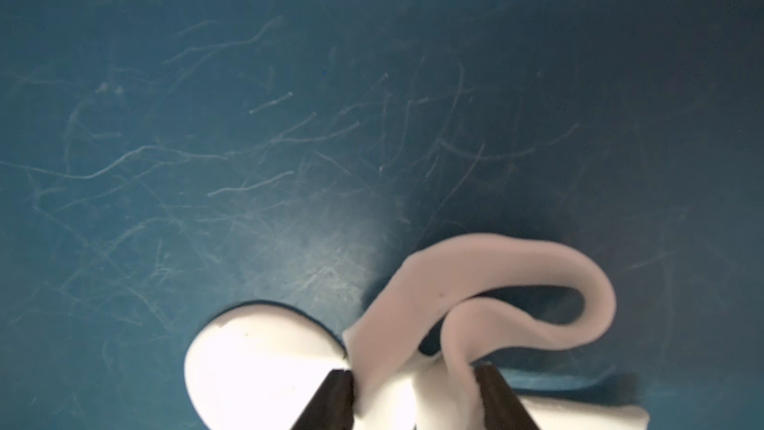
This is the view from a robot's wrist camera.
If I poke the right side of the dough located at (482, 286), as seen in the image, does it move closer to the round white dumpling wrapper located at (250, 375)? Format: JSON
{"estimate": "yes"}

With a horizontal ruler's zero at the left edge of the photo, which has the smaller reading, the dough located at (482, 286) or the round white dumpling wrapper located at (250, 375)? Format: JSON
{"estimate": "the round white dumpling wrapper"}

